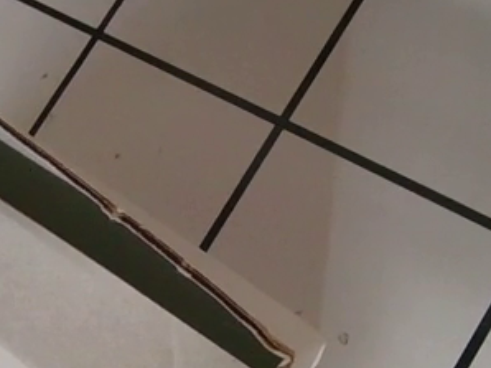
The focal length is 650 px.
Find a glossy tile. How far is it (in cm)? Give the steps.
Location: (386, 271)
Endpoints: (223, 231), (453, 364)
Size in pixels = √((453 - 223)² + (364 - 231)²) = 266 px
Real size ≈ 9.4 cm
Depth = focal length × real size / size in pixels = 650 × 9.4 / 266 = 23.0 cm
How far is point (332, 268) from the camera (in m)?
0.232
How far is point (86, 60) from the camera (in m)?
0.290
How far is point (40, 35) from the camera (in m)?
0.302
